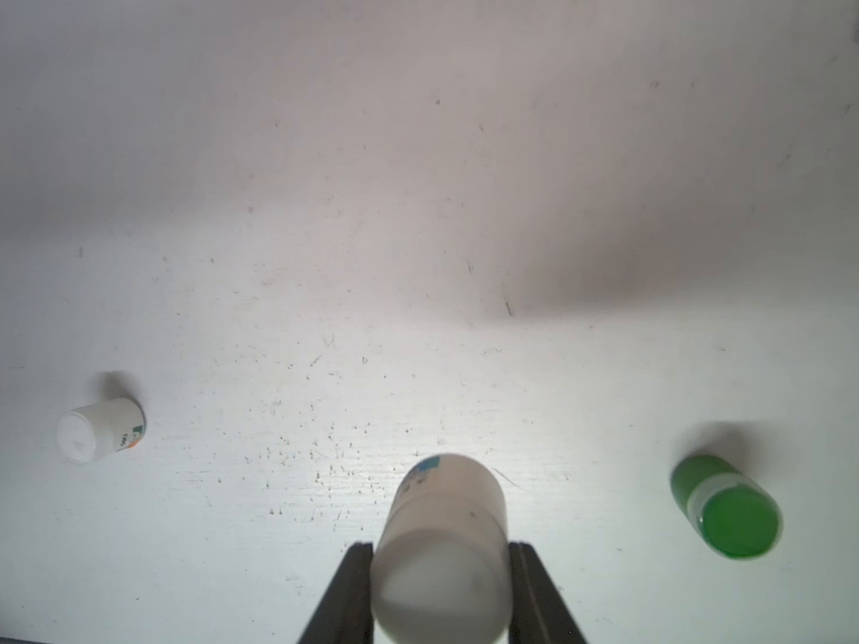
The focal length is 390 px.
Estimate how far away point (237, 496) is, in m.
0.264
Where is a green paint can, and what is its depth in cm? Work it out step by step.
Position in the image: (727, 506)
Opposite edges: (699, 533), (750, 478)
Apparent size = √((750 − 699)² + (533 − 478)²) = 75 px
True size ≈ 3.1 cm
Depth = focal length × true size / apparent size = 390 × 3.1 / 75 = 16.1 cm
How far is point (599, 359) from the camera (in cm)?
20.8
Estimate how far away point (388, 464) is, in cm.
23.9
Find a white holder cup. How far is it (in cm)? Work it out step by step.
Position in the image: (442, 602)
Opposite edges: (373, 560), (508, 555)
Apparent size = √((508 − 373)² + (560 − 555)²) = 135 px
True size ≈ 2.8 cm
Depth = focal length × true size / apparent size = 390 × 2.8 / 135 = 8.1 cm
